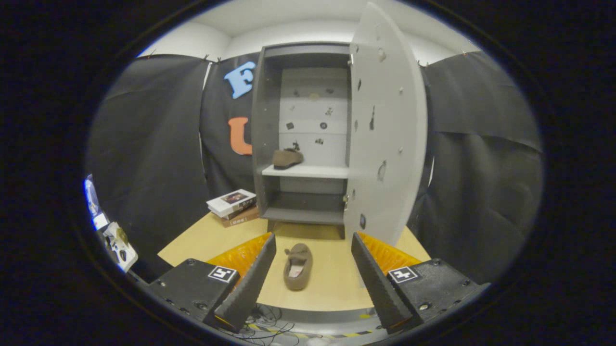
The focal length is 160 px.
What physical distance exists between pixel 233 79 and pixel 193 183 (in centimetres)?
101.9

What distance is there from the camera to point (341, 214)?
2.156 feet

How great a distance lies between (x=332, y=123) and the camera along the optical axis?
0.744 metres

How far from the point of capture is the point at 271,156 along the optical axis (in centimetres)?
68.8

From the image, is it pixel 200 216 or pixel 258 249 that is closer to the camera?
pixel 258 249

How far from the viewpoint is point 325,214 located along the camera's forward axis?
662 millimetres

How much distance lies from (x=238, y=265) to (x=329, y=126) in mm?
770

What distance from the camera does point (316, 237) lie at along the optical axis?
0.660m

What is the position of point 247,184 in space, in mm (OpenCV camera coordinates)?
(-465, 80, 1042)

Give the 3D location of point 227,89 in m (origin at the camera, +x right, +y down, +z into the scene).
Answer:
(-0.680, -0.783, 0.906)

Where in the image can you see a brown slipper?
(298, 265)

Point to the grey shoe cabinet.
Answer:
[263,144]

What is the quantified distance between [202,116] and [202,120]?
0.050 m

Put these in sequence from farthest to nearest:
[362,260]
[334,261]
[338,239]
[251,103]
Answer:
[251,103] → [338,239] → [334,261] → [362,260]

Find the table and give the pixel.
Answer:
(332,290)

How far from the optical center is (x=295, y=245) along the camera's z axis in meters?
0.567

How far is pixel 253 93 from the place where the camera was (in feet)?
1.544

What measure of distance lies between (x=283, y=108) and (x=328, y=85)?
0.932 ft

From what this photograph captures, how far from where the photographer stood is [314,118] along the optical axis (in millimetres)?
746

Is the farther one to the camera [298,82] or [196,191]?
[196,191]
